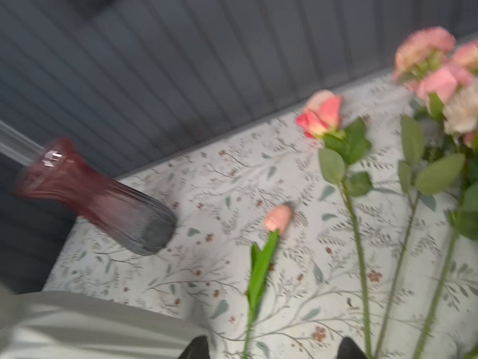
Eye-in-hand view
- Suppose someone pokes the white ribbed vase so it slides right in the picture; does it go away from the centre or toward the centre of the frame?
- toward the centre
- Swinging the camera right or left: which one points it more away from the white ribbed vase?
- right
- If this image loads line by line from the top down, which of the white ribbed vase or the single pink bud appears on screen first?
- the single pink bud
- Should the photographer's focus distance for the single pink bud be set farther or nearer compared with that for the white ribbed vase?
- farther
